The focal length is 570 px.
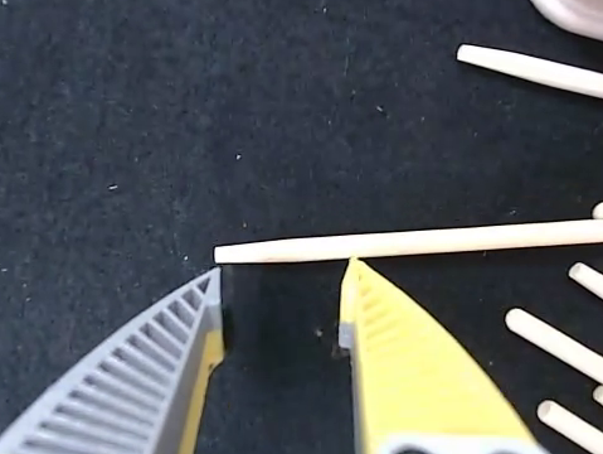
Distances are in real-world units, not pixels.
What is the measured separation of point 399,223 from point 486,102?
3.6 cm

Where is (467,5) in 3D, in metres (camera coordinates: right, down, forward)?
(0.041, -0.054, 0.141)

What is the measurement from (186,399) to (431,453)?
4.1cm

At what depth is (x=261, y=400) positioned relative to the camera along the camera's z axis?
0.142m

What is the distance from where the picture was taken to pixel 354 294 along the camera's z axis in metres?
0.117

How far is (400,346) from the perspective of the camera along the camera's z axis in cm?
10.1

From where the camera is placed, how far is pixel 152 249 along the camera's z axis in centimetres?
13.8

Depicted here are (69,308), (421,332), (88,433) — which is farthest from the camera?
(69,308)

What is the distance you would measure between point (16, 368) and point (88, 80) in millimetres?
72

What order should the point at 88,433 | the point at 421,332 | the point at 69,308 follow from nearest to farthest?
the point at 88,433 → the point at 421,332 → the point at 69,308

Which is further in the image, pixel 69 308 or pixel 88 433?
pixel 69 308

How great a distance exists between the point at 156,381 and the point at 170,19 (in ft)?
0.288

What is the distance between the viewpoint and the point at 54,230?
13.7 centimetres

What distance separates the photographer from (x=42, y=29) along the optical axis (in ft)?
0.443

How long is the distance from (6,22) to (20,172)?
0.122 ft

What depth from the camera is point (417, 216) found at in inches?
5.59

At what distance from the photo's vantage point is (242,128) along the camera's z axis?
0.139 m

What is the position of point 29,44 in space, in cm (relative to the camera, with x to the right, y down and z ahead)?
(-6.7, -4.5, 13.5)

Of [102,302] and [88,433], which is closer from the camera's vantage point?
[88,433]

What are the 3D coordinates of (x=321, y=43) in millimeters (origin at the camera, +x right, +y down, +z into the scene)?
(5, -45, 139)

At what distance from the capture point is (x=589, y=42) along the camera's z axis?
143 millimetres

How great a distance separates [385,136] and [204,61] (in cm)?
4.8

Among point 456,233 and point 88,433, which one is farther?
point 456,233
